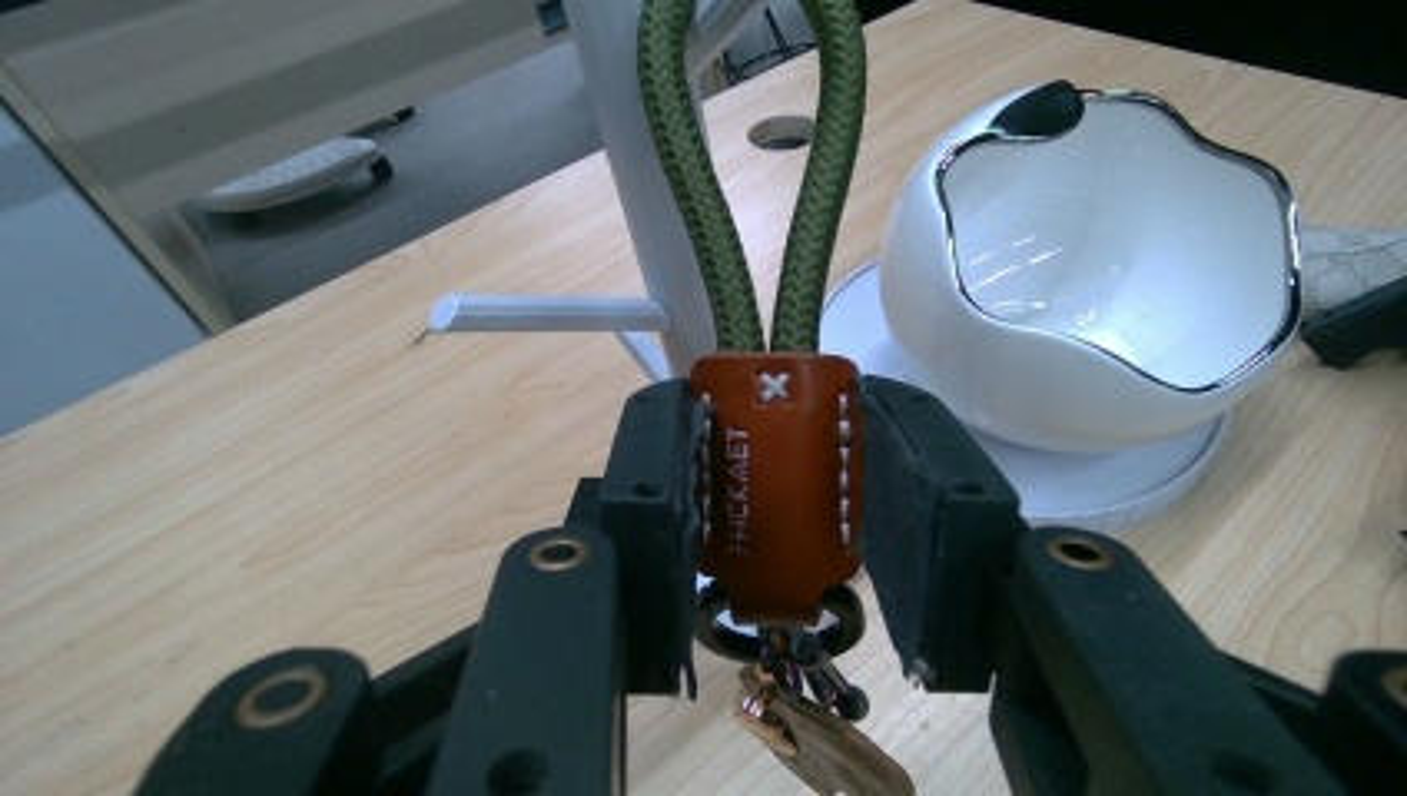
the brown leather tag at 774,482 grasp width (centimeters): 2
distance camera to the short white peg at 549,310 (centimeters): 14
the brown leather tag at 774,482 major axis length (centimeters): 4
